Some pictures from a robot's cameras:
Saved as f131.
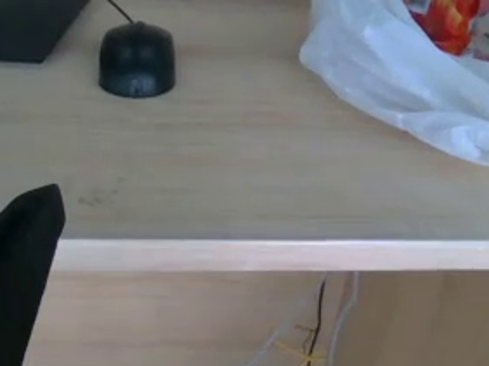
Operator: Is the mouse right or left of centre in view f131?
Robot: left
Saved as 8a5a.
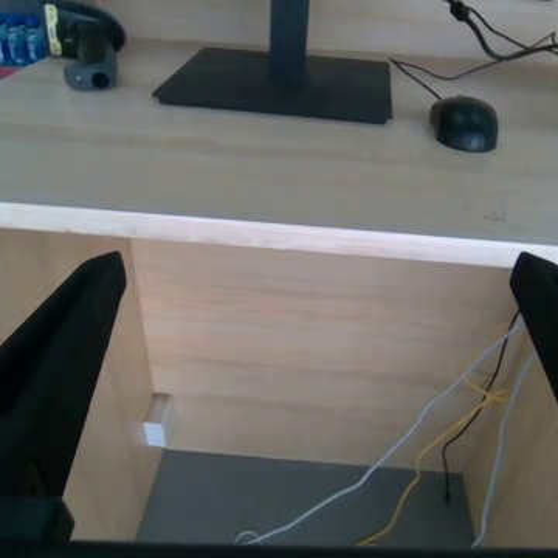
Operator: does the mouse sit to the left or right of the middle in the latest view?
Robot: right
